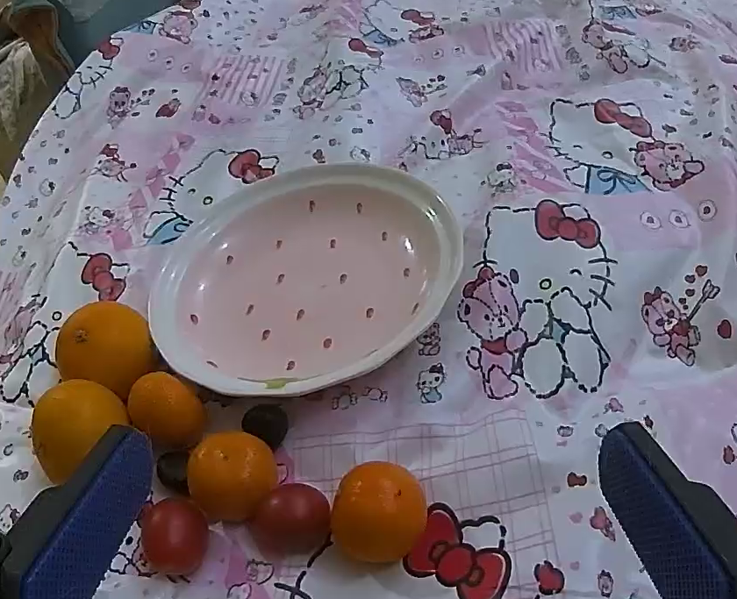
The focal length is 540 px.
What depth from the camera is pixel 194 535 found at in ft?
0.713

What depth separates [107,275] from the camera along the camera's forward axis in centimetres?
36.0

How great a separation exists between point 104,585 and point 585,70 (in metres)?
0.547

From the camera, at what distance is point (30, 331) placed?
1.055ft

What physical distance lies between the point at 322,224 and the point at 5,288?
0.985ft

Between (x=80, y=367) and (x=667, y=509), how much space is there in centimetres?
28.9

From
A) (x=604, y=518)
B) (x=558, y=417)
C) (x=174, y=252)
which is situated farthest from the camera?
(x=174, y=252)

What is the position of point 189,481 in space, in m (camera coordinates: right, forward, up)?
(-0.083, 0.234, -0.086)

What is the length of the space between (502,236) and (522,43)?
0.989 ft

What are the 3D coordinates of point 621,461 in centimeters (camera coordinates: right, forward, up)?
(5.0, 9.5, -3.2)

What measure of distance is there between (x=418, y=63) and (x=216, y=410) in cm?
42.6

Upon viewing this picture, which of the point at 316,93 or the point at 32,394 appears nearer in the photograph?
the point at 32,394

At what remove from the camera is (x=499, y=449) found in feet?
0.774

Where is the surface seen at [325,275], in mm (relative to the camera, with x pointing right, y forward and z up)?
(-28, 352, 15)

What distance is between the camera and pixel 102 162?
1.478 ft

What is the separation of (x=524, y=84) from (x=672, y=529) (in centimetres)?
48.4

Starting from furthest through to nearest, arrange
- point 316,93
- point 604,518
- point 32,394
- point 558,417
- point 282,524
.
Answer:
point 316,93
point 32,394
point 558,417
point 282,524
point 604,518

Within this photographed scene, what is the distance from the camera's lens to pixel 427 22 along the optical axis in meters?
0.616

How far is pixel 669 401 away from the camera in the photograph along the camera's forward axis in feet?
0.780

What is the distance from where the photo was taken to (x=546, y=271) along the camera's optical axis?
0.305 meters

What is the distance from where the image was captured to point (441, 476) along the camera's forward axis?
23.5cm

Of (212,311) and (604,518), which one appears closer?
(604,518)

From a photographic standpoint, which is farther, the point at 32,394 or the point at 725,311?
the point at 32,394
